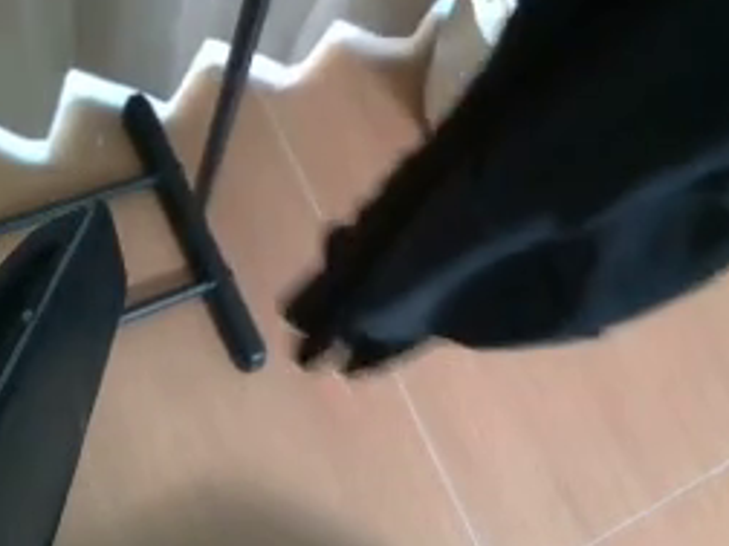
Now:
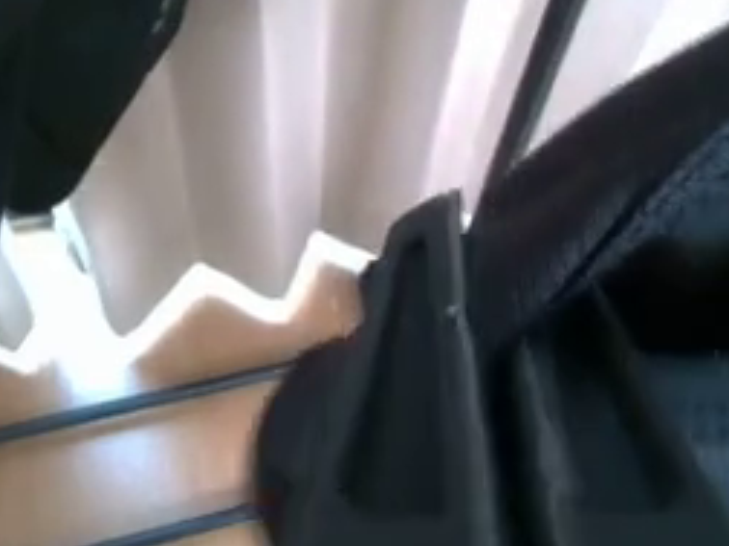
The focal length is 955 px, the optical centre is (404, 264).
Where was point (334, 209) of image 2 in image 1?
[87, 46]
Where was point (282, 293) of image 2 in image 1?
[44, 133]
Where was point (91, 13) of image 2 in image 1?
out of view
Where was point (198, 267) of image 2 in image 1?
out of view
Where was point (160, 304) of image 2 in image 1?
out of view
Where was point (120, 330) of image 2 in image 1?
out of view
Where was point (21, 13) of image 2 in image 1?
out of view
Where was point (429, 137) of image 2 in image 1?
out of view
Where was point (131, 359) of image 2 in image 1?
out of view
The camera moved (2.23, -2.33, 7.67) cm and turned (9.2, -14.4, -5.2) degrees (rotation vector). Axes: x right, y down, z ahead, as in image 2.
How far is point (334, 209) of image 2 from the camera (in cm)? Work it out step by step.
Match in image 1: (87, 46)
Lens distortion: small
Corrected for the turn = (87, 46) rotated by (-9.2, 14.4, 5.2) degrees = (355, 195)
Shift in x = 355 − 334 = 21 px
Pixels from centre = 355 − 404 = -49 px
Depth = (focal length × move right − pixels from centre × move ahead) / shift = (955 × 2.23 − (-49) × 7.67) / 21 = (2129.65 − (-375.83)) / 21 = 2505.48 / 21 = 119.3 cm
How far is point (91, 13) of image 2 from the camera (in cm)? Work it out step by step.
Match in image 1: out of view, so can't triangulate
Depth by eye ≈ 52.2 cm
